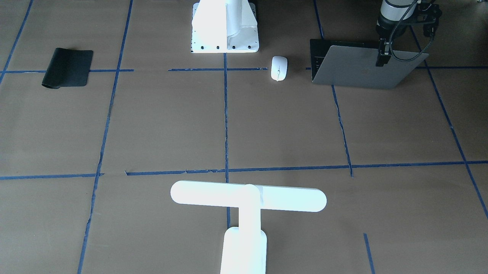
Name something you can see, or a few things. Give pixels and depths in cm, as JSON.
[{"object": "black mouse pad", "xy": [80, 60], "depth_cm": 98.2}, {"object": "white computer mouse", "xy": [278, 72], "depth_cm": 97.2}, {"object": "white desk lamp", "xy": [244, 246], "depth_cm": 42.5}]
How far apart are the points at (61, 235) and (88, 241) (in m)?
0.077
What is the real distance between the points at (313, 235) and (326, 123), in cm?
38.1
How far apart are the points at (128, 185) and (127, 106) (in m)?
0.287
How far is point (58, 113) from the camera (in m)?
0.890
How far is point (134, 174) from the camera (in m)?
0.817
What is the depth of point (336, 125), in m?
0.921
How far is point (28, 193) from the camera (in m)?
0.780
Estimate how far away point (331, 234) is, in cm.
77.0
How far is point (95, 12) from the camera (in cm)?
108.3
